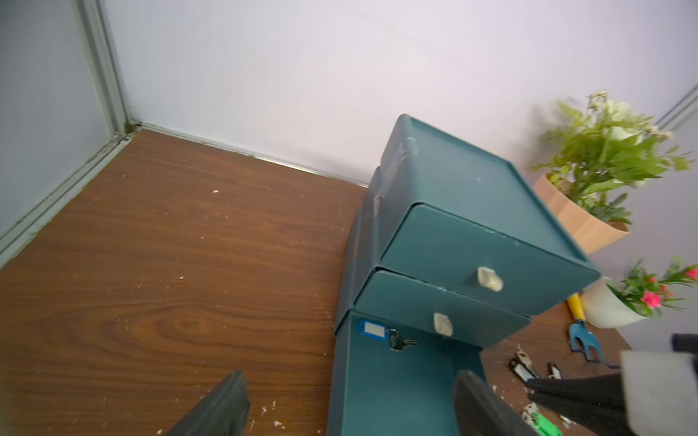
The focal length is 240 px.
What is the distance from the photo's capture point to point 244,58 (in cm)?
44.7

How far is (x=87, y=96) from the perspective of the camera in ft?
1.290

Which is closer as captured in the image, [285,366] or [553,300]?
[553,300]

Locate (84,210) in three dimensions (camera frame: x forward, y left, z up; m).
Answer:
(0.332, 0.361, 0.035)

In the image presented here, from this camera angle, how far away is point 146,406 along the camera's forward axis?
0.746ft

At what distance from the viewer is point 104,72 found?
0.419m

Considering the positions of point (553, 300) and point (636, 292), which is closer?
point (553, 300)

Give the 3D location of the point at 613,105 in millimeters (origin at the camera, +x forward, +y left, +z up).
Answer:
(475, -514, 242)

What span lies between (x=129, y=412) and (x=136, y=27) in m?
0.535

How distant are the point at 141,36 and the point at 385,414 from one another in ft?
2.175

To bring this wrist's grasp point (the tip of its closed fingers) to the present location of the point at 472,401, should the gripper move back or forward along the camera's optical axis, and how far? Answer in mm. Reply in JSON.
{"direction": "back", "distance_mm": 18}

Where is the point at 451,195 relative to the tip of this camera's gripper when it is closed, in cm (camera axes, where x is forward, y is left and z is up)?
(11.6, -8.8, 8.4)

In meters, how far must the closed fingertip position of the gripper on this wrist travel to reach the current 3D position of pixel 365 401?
0.235

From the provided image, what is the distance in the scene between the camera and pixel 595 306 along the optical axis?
0.550 m

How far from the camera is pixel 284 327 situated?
12.60 inches

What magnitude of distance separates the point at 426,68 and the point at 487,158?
26.1cm

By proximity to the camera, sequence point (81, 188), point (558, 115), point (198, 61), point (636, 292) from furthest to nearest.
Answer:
point (558, 115)
point (636, 292)
point (198, 61)
point (81, 188)

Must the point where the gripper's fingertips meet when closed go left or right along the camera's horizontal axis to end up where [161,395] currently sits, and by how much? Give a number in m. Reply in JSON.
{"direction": "left", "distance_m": 0.183}

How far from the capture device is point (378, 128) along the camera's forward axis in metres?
0.563

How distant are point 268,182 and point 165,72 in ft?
0.838

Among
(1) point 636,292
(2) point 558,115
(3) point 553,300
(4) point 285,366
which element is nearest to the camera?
(3) point 553,300

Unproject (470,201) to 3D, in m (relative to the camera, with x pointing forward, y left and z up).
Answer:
(0.216, -0.107, 0.029)

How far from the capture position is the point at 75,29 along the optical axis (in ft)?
1.192

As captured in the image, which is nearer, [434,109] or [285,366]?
[285,366]

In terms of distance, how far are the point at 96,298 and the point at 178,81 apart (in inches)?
15.44

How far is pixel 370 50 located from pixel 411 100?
128 mm

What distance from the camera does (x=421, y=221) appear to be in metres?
0.195
